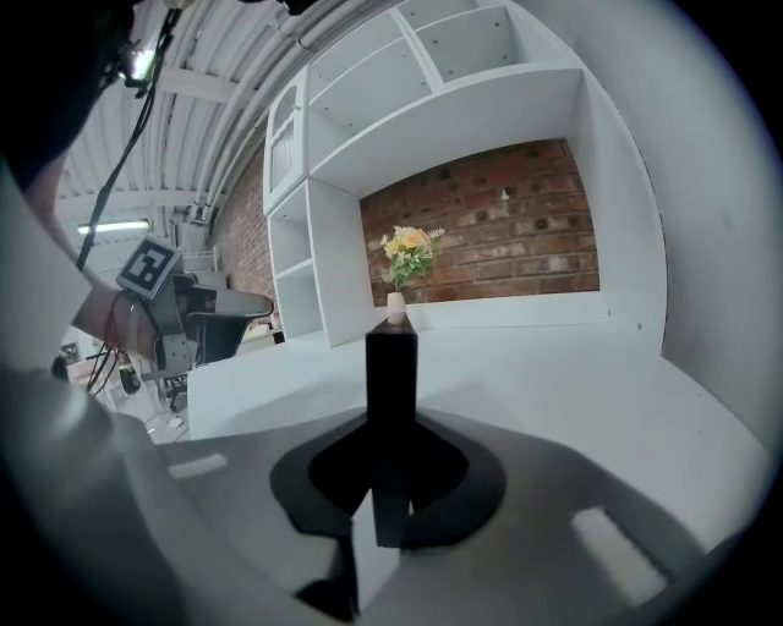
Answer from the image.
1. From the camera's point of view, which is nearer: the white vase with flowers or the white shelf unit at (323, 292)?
The white vase with flowers.
